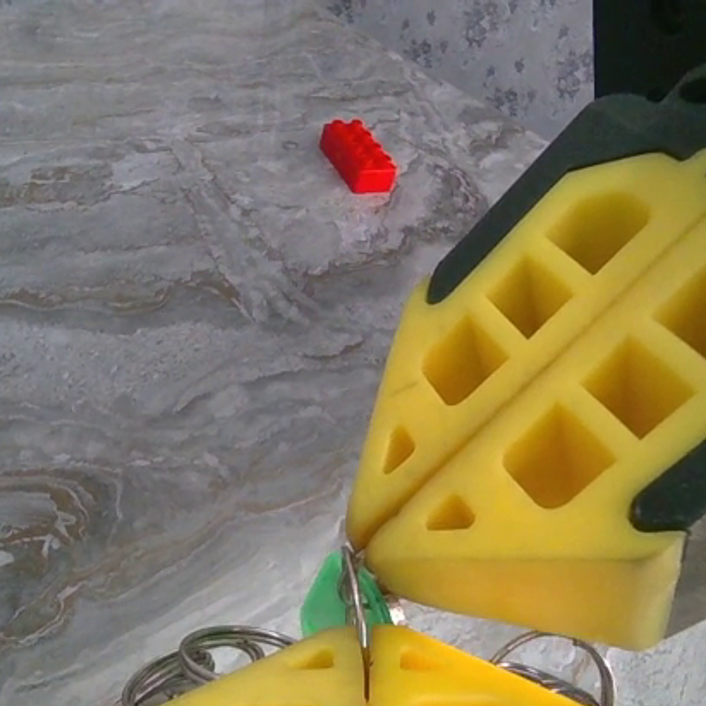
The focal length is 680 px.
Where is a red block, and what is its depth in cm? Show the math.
Pixel: (366, 167)
Edges: (339, 171), (377, 142)
Span in the image = √((377 − 339)² + (171 − 142)²) = 48 px
True span ≈ 3.5 cm
Distance from the camera = focal length × true span / span in the image = 680 × 3.5 / 48 = 49.6 cm
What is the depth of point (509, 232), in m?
0.09
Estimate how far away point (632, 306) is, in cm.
7.7
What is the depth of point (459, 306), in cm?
9.2
